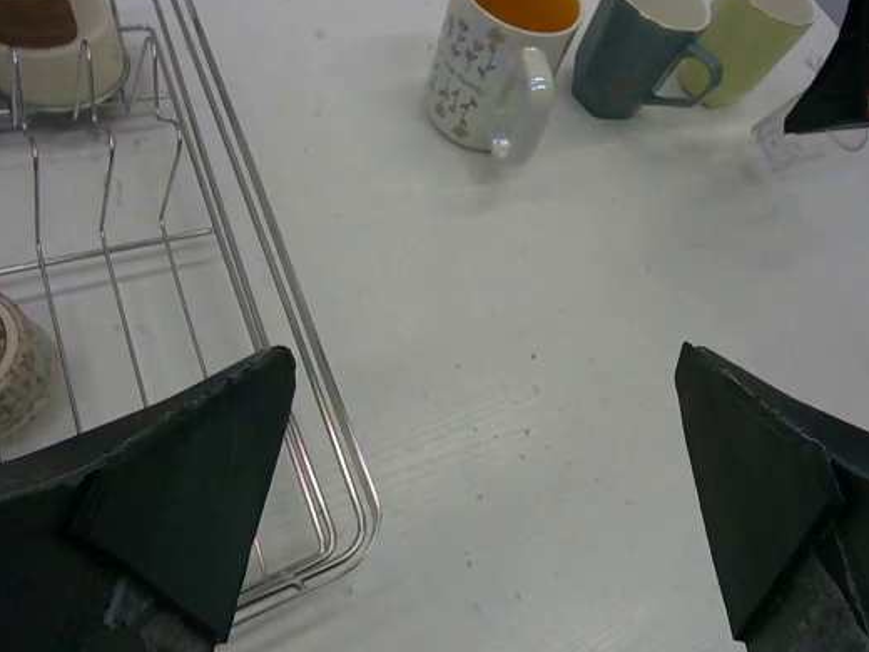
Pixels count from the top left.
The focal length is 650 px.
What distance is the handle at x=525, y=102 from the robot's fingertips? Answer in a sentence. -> From the fingertips, the distance to the handle at x=525, y=102 comes to 30.0 centimetres.
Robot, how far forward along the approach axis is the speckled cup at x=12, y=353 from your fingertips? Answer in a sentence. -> The approach-axis offset between the TCP and the speckled cup at x=12, y=353 is 8.1 centimetres.
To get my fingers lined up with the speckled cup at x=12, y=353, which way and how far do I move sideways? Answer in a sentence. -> The TCP must translate sideways to align with the speckled cup at x=12, y=353, by 20.5 centimetres to the left.
